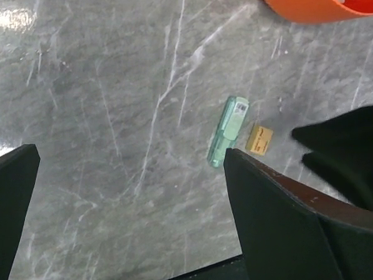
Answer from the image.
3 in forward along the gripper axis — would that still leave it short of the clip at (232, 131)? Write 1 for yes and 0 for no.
1
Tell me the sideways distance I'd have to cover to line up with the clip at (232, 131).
Something like 0.105 m right.
